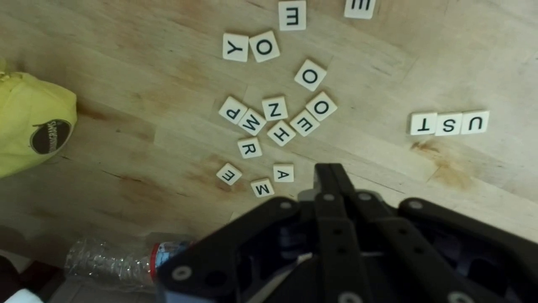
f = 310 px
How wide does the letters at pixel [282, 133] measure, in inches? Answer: 0.7 in.
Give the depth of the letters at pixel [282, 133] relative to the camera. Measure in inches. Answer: 10.4 in.
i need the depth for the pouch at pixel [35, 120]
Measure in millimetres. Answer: 235 mm.
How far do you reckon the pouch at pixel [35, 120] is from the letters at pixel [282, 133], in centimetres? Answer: 19.1 cm.
